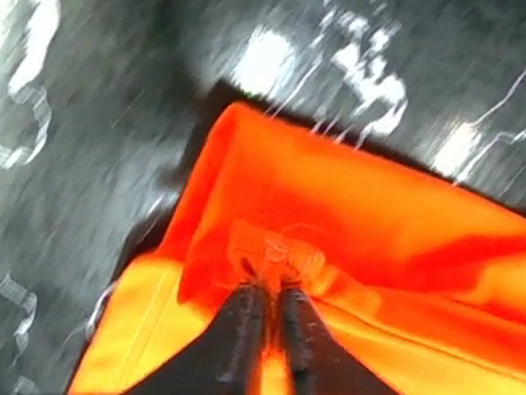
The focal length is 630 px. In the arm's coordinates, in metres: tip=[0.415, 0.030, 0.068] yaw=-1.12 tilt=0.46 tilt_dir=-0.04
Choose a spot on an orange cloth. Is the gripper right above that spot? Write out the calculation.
Orange cloth: at (478, 310)
Spot straight below the gripper: (240, 218)
Offset right in the picture ≈ 0.086 m
Offset up in the picture ≈ -0.045 m
Picture right, in the arm's axes = (cos(yaw), sin(yaw)) = (cos(-1.12), sin(-1.12)) = (0.436, -0.900)
Picture up, in the arm's axes = (-sin(yaw), cos(yaw)) = (0.900, 0.436)
Move = offset right · picture right + offset up · picture up = 0.086 · (0.436, -0.900) + (-0.045) · (0.900, 0.436) = (-0.003, -0.097) m
Target = tip + move = (0.415, 0.030) + (-0.003, -0.097) = (0.412, -0.067) m
Length of the move = √((-0.003)² + (-0.097)²) = 0.097 m
Lined up (within 0.02 m)? 0.097 ≥ 0.02, so no
